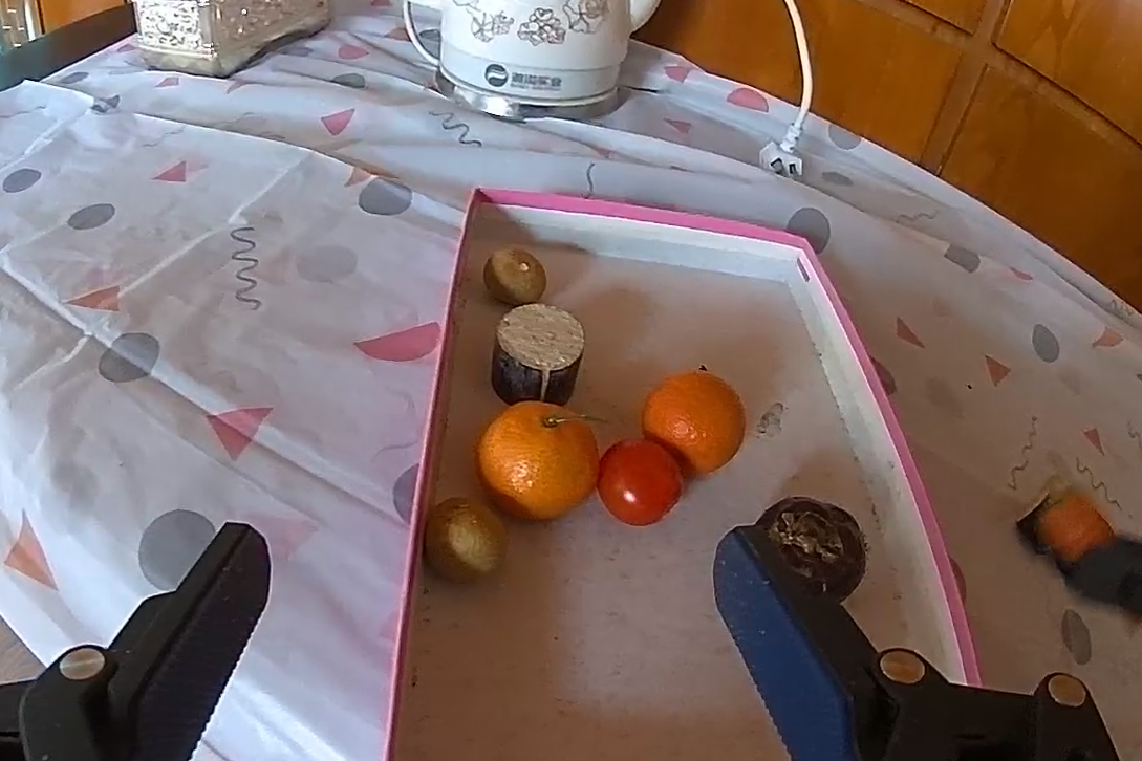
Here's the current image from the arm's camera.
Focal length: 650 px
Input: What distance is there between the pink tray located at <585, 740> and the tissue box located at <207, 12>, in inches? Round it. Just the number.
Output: 22
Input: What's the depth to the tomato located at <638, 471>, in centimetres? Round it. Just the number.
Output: 21
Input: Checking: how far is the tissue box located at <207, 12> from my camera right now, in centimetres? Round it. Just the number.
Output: 45
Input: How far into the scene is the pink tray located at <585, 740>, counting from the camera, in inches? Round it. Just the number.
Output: 6
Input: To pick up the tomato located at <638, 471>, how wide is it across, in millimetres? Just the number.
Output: 30
